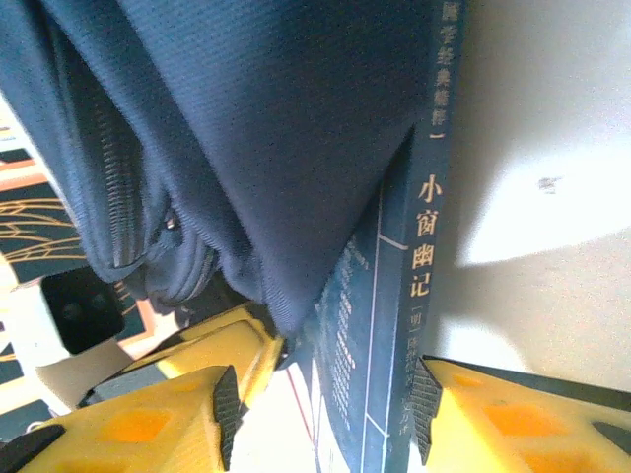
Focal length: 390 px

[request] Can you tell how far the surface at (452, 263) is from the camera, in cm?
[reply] 9.9
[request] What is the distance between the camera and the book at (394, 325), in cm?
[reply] 8.6
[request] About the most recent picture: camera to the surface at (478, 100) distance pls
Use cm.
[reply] 7.8
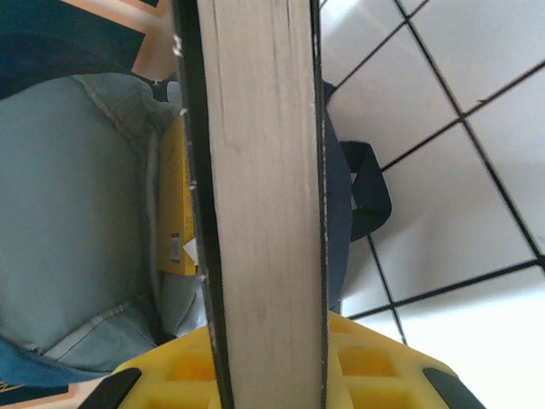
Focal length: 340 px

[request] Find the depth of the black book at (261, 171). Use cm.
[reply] 5.2
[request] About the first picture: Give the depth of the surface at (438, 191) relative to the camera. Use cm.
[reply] 7.4
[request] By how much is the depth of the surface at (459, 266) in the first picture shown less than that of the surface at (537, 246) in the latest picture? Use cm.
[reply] 8.8
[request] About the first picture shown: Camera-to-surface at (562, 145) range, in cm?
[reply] 6.6
